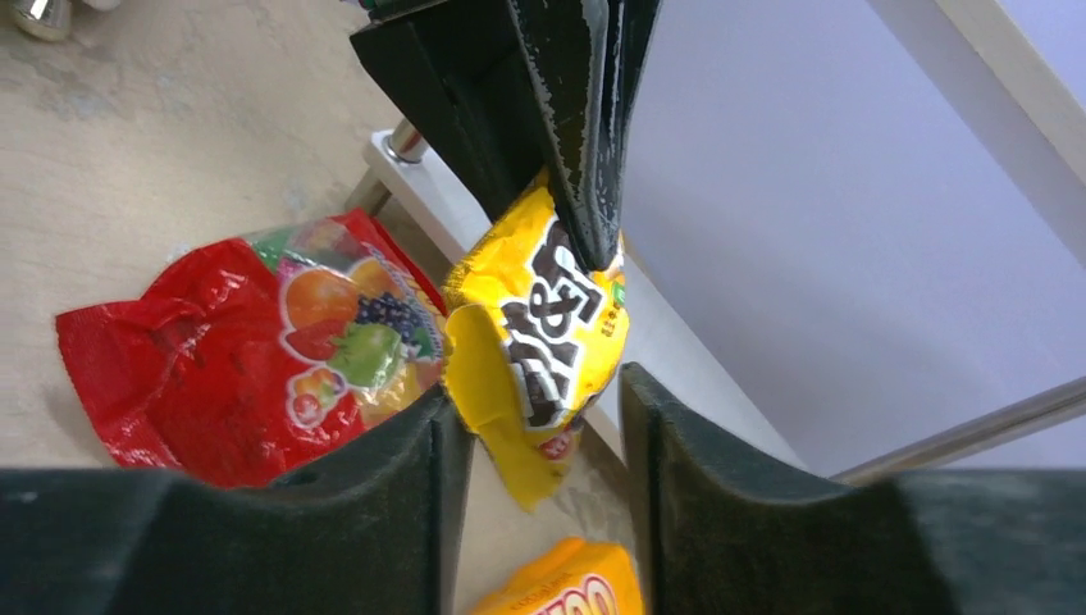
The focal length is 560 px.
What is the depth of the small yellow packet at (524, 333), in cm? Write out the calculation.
Physical size ~ 4.5 cm
Endpoints: (451, 273), (597, 394)
Size in pixels = sqrt((597 - 451)**2 + (394 - 273)**2) = 190 px
Distance = focal length * physical size / size in pixels = 560 * 4.5 / 190 = 13.3 cm
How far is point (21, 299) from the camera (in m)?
0.248
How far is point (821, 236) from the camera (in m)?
0.615
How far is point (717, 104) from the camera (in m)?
0.675
